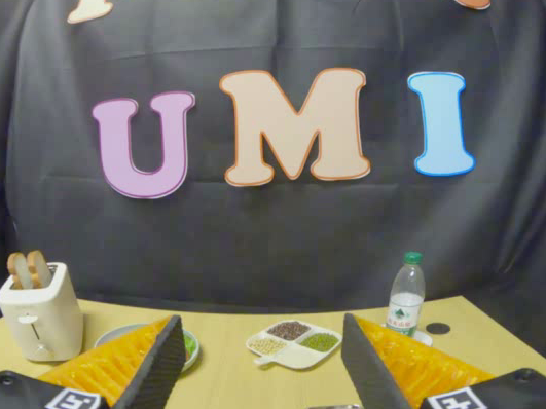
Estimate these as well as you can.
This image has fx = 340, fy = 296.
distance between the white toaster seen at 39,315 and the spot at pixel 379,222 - 76.4 centimetres
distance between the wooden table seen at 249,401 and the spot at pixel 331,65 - 81.1 centimetres
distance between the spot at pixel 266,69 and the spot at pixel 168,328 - 75.6 centimetres
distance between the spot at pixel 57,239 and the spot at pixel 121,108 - 48.4 centimetres
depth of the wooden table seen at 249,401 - 43.9 centimetres
